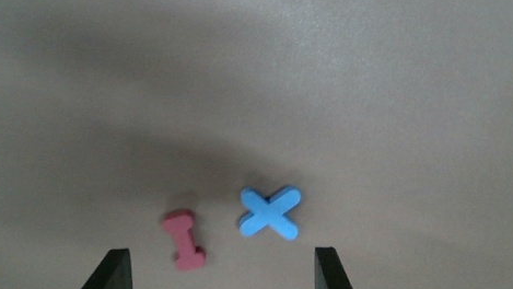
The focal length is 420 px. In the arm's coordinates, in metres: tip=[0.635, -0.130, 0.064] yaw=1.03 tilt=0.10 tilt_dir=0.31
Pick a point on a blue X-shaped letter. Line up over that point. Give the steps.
Blue X-shaped letter: pixel (268, 211)
Going straight down, the gripper lands at: (220, 197)
Error right in the image ≈ 0.025 m
Error up in the image ≈ -0.007 m
Image right, in the arm's axes = (cos(yaw), sin(yaw)) = (cos(1.03), sin(1.03)) = (0.515, 0.857)
Image up, in the arm's axes = (-sin(yaw), cos(yaw)) = (-0.857, 0.515)
Move = error right × image right + error up × image up = 0.025 × (0.515, 0.857) + (-0.007) × (-0.857, 0.515) = (0.019, 0.018) m
Target = tip + move = (0.635, -0.130) + (0.019, 0.018) = (0.654, -0.112) m
Distance to move = √(0.019² + 0.018²) = 0.026 m
Lined up to begin with (within 0.02 m)? 0.026 ≥ 0.02, so no
